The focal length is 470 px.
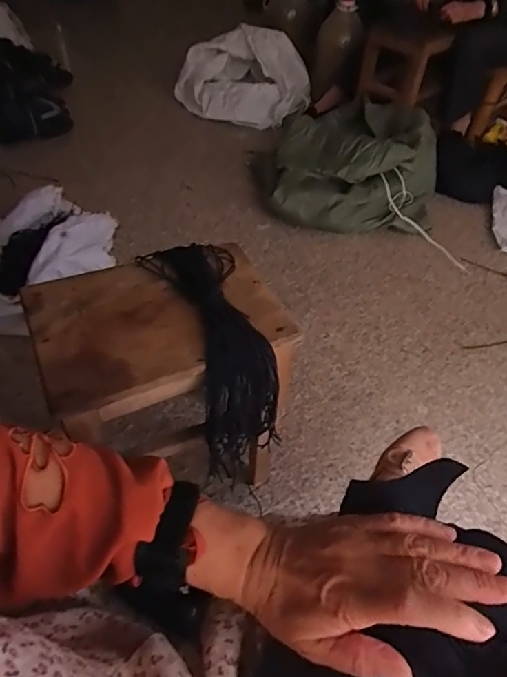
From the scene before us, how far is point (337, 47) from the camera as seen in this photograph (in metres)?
1.76

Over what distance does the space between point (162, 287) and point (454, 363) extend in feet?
2.58

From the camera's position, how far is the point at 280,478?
92.7 centimetres

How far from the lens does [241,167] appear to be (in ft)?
5.14

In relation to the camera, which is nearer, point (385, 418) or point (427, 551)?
point (427, 551)

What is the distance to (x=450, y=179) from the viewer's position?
182.4cm

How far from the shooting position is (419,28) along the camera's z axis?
5.055 feet

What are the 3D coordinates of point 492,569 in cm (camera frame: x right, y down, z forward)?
(14.7, 14.2, 29.0)

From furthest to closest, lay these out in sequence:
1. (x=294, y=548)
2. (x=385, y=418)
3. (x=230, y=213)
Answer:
(x=230, y=213)
(x=385, y=418)
(x=294, y=548)

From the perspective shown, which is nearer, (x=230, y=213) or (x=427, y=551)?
(x=427, y=551)

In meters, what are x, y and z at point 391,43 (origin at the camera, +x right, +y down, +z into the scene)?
(0.454, -0.967, 1.551)

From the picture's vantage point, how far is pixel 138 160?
1600 mm

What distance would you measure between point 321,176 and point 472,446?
2.680 feet

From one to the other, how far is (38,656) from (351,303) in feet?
3.56

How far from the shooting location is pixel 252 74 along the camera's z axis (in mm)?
1858

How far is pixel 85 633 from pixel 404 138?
4.704 feet

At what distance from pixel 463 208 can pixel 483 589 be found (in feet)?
4.88

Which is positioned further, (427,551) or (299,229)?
(299,229)

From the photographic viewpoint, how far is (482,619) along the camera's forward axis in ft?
0.84

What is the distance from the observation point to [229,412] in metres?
0.64

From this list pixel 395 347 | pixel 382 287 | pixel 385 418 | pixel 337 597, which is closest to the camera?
pixel 337 597

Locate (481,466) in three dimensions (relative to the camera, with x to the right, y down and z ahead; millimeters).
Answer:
(461, 258, 955)

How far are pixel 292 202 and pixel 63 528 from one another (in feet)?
3.84
